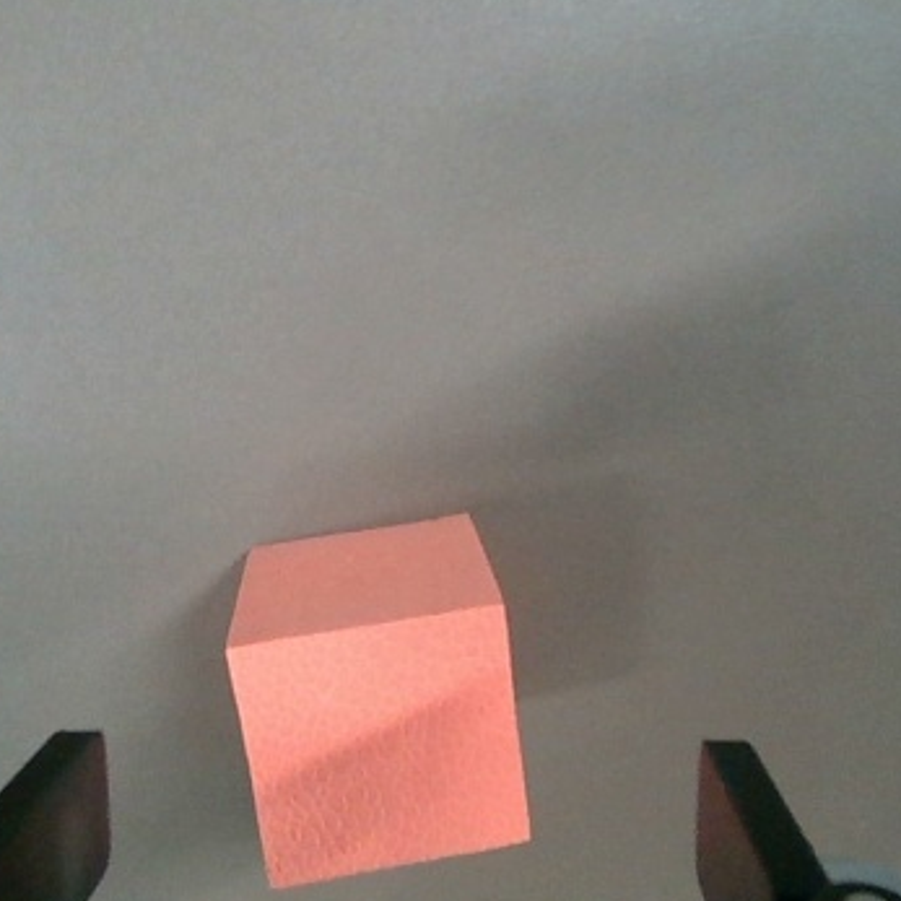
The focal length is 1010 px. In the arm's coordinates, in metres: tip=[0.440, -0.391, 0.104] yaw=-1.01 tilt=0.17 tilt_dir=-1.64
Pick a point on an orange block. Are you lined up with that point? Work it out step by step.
Orange block: pixel (382, 697)
Where the gripper would land: (386, 657)
Error right in the picture ≈ -0.001 m
Error up in the picture ≈ -0.009 m
Picture right, in the arm's axes = (cos(yaw), sin(yaw)) = (cos(-1.01), sin(-1.01)) = (0.532, -0.847)
Picture up, in the arm's axes = (-sin(yaw), cos(yaw)) = (0.847, 0.532)
Move = error right * picture right + error up * picture up = -0.001 * (0.532, -0.847) + (-0.009) * (0.847, 0.532) = (-0.008, -0.004) m
Goal = tip + move = (0.440, -0.391) + (-0.008, -0.004) = (0.432, -0.395) m
Length of the move = sqrt((-0.008)^2 + (-0.004)^2) = 0.009 m
Lined up (within 0.02 m)? 0.009 < 0.02, so yes
